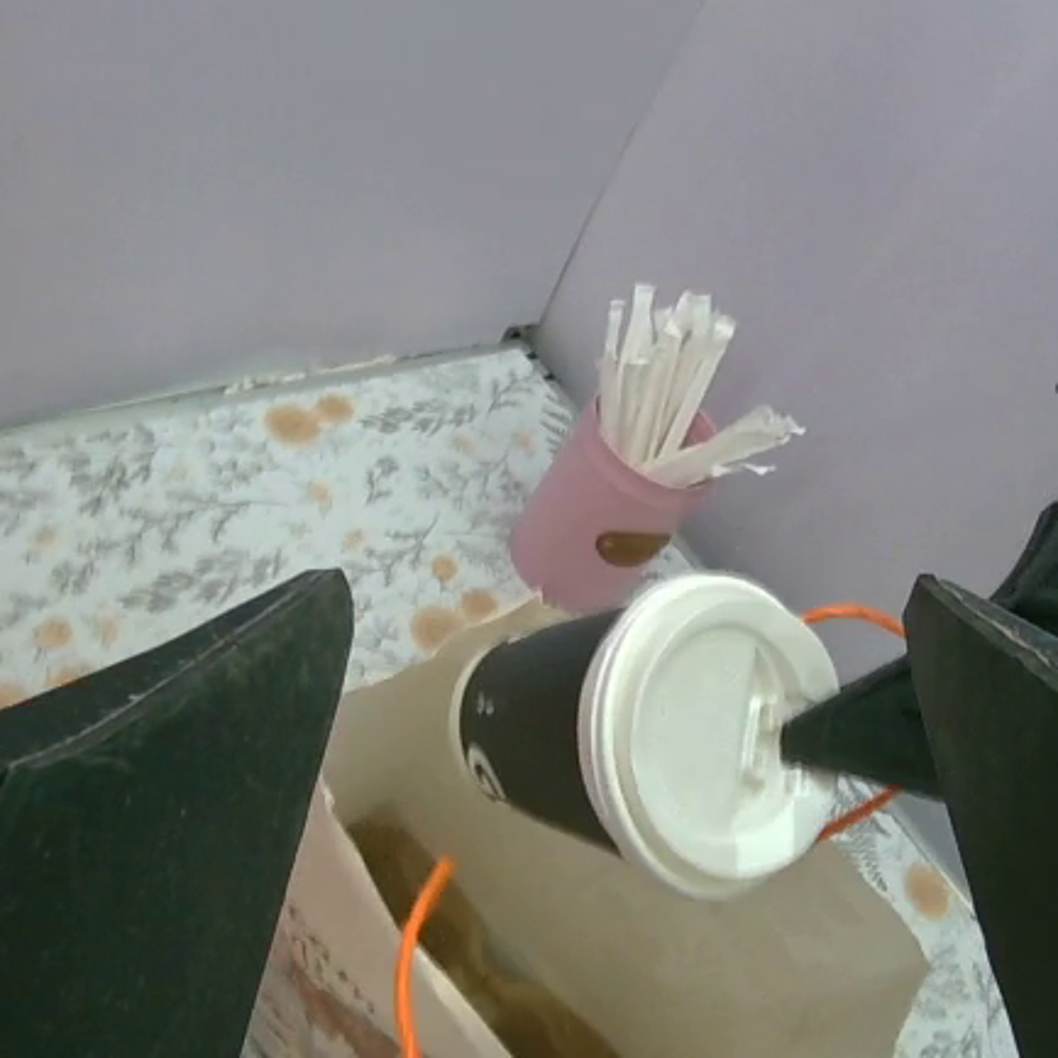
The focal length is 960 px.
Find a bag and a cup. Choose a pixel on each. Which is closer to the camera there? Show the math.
Bag: at (800, 966), depth: about 37.8 cm
Cup: at (621, 726), depth: about 24.9 cm
Depths: 24.9 < 37.8
Closer to the camera: cup
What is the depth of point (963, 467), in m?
0.690
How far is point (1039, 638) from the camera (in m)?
0.113
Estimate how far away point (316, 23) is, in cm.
56.5
